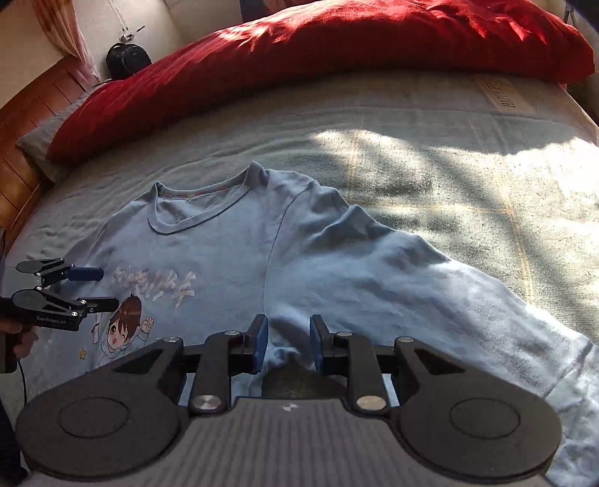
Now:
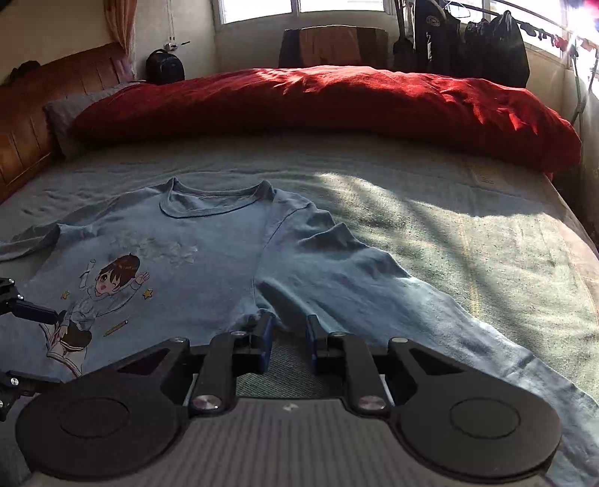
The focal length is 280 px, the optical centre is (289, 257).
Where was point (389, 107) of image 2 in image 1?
[375, 36]
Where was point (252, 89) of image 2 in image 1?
[217, 55]
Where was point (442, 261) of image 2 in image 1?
[484, 230]
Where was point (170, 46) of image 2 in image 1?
[126, 37]
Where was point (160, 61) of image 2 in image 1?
[119, 55]
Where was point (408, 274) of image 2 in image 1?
[447, 258]
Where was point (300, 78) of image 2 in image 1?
[265, 28]
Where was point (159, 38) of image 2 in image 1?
[112, 33]
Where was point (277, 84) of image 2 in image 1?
[241, 42]
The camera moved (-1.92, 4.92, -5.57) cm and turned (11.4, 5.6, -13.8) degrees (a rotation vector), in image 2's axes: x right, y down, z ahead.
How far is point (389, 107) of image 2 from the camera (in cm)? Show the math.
In image 1: (375, 36)
Lens distortion: too large to triangulate
Depth by eye: about 49.4 cm
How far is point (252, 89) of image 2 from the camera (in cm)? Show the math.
In image 1: (217, 55)
Lens distortion: too large to triangulate
Depth by eye: about 60.7 cm
